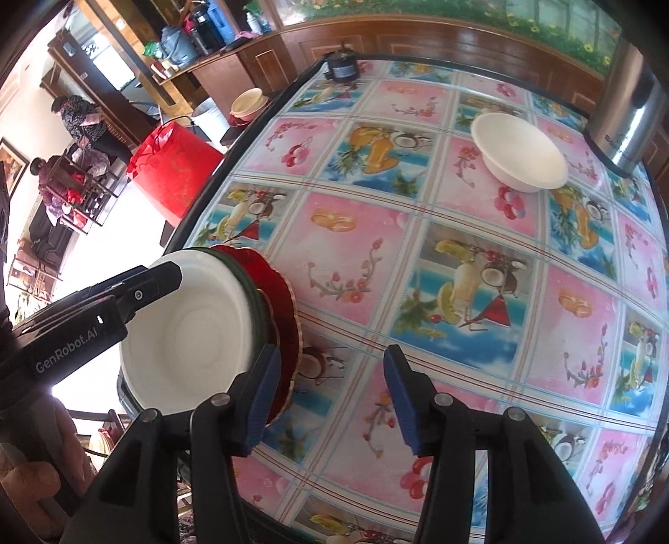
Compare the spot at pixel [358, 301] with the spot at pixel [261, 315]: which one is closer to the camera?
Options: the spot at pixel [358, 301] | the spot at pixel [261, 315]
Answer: the spot at pixel [261, 315]
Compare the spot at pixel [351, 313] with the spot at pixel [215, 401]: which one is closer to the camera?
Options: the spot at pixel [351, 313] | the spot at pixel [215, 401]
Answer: the spot at pixel [215, 401]
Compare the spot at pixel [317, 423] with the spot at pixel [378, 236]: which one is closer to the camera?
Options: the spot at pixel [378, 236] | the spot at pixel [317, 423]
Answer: the spot at pixel [317, 423]
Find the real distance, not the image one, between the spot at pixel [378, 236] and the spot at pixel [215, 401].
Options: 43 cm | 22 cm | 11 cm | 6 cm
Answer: 22 cm
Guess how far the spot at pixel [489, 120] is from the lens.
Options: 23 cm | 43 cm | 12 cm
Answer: 23 cm
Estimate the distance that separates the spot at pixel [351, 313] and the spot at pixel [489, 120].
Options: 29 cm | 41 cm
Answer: 29 cm
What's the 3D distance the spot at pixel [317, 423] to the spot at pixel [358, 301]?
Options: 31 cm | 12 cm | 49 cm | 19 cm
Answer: 12 cm
